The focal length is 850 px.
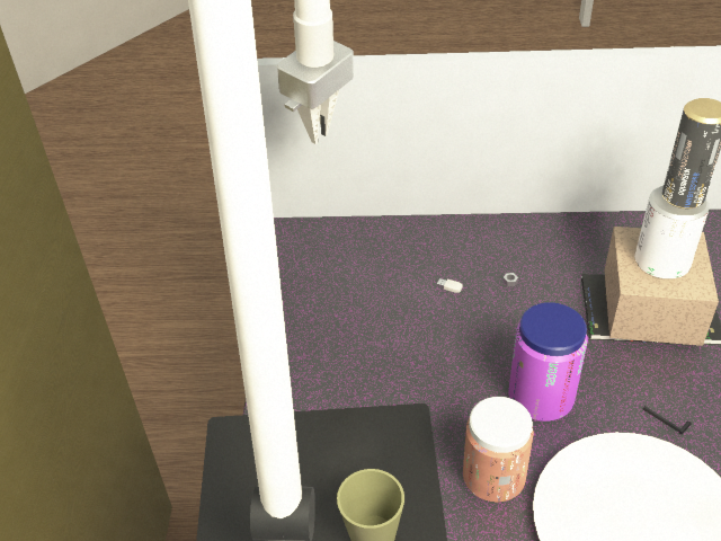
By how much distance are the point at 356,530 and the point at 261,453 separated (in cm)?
21.4

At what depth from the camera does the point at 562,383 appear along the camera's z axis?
1043mm

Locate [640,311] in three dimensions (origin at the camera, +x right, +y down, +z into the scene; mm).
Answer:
(377, 55, 1141)

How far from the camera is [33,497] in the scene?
1296mm

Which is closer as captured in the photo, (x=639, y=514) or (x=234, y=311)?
(x=234, y=311)

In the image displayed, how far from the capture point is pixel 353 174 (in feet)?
4.460

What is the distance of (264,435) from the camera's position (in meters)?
0.749

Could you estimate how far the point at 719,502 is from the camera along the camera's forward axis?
989mm

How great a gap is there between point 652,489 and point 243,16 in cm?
76.3

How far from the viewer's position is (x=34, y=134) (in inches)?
52.10

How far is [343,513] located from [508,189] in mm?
655

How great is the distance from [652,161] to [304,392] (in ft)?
2.157

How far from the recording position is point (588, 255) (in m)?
1.326

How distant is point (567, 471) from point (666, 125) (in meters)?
0.572

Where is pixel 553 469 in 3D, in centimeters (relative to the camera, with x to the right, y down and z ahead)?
(23.4, 24.1, 102.6)

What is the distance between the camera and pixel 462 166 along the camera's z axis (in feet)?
4.413

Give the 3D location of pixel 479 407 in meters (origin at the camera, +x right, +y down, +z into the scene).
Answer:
(0.137, 0.158, 0.976)

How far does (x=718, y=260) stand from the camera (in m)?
1.305

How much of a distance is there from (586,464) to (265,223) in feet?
1.960
